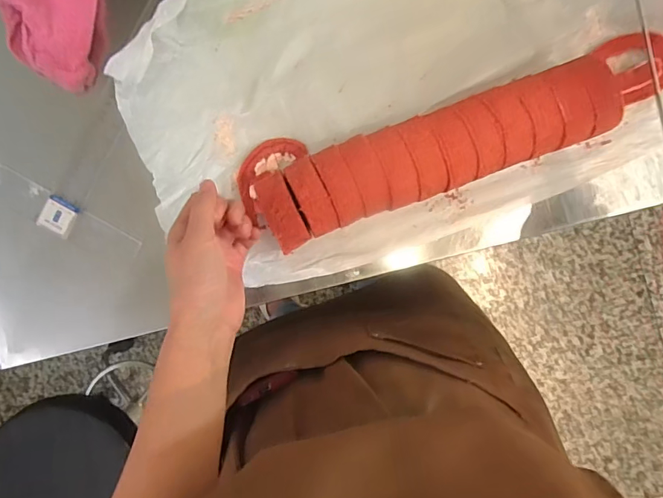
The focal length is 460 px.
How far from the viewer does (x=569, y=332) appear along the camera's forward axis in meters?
1.377

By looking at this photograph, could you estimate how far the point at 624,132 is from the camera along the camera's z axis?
51.8 centimetres

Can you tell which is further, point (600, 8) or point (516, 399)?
point (600, 8)

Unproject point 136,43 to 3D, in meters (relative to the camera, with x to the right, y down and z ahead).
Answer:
(-0.181, -0.191, 0.400)

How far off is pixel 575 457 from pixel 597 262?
556 mm

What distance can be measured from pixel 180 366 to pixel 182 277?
0.064 meters

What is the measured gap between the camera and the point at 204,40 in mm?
476

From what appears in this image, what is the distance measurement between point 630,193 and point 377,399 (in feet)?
1.169

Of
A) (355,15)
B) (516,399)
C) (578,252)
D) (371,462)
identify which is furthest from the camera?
(578,252)

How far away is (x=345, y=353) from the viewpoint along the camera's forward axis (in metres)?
0.423

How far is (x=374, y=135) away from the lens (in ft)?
1.469

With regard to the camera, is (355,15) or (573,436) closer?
(355,15)

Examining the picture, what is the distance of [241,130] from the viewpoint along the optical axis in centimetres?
49.6

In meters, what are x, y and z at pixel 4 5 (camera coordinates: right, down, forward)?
(-0.357, -0.266, 0.456)

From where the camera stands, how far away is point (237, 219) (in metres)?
0.384

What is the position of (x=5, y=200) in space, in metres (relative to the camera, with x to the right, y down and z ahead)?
(-0.372, -0.055, 0.487)

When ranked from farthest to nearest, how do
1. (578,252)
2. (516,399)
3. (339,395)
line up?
(578,252) > (516,399) > (339,395)

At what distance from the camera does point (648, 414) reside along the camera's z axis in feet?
4.628

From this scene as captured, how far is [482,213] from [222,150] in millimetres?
290

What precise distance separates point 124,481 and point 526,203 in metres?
0.450

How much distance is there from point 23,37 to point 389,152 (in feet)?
1.351

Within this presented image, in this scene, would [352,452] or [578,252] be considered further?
[578,252]

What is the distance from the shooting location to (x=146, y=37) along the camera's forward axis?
396mm
